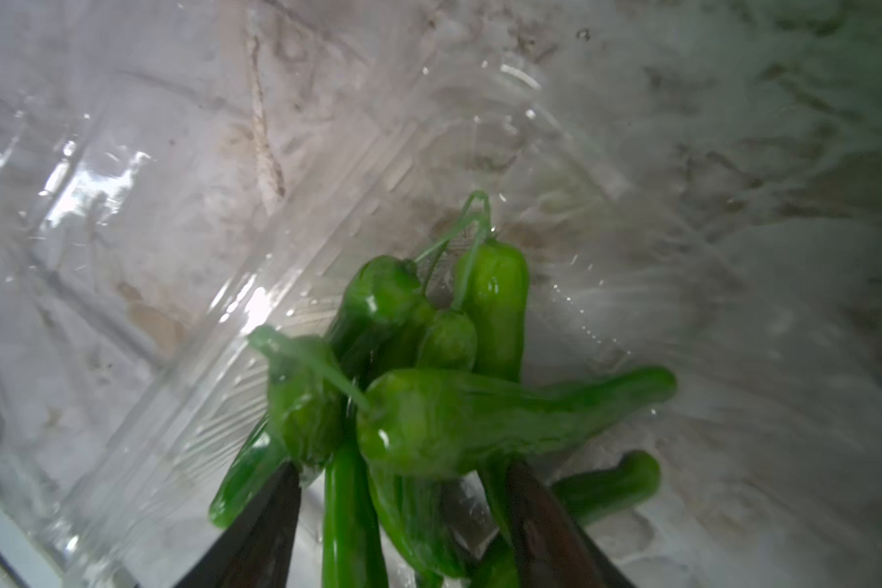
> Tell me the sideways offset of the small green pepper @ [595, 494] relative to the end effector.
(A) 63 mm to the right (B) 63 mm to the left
(A)
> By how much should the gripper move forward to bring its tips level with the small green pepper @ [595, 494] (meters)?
0.008 m
